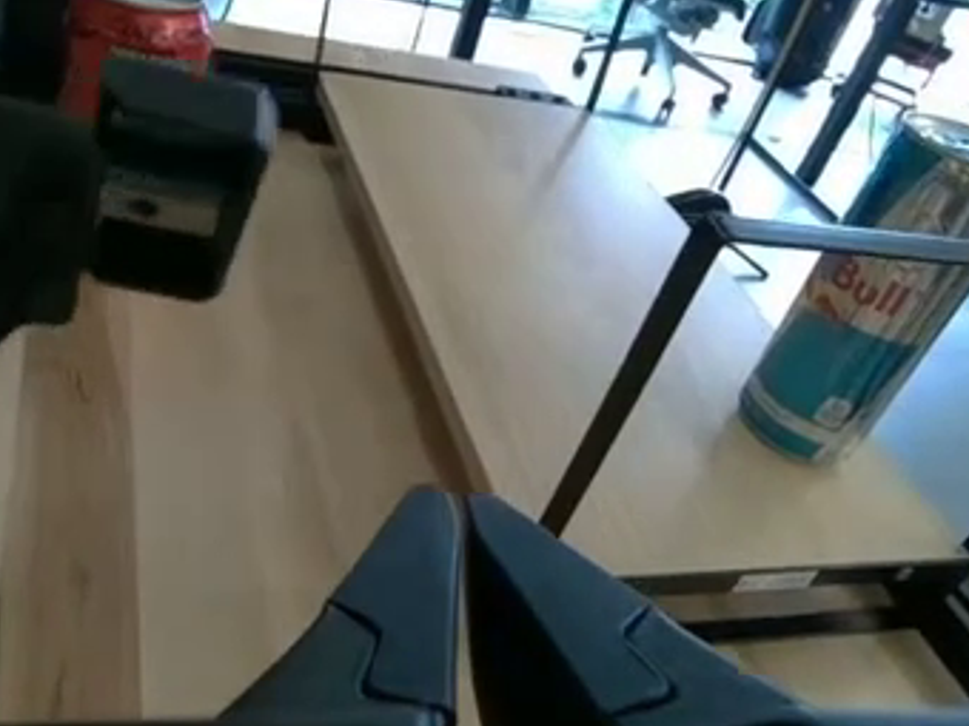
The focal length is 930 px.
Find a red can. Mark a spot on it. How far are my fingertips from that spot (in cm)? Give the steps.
Where the fingertips would meet: at (480, 527), depth: about 10.9 cm
Red can: at (135, 1), depth: about 39.7 cm
Ahead = object depth - fingertip depth = 39.7 - 10.9 = 28.8 cm
Right of the fingertips: about -12.1 cm
Down from the fingertips: about -17.7 cm
Total distance = sqrt(ahead^2 + right^2 + down^2) = sqrt(28.8^2 + (-12.1)^2 + (-17.7)^2) = 35.9 cm
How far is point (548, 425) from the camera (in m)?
0.36
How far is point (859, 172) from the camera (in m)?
3.29
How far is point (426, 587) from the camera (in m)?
0.08
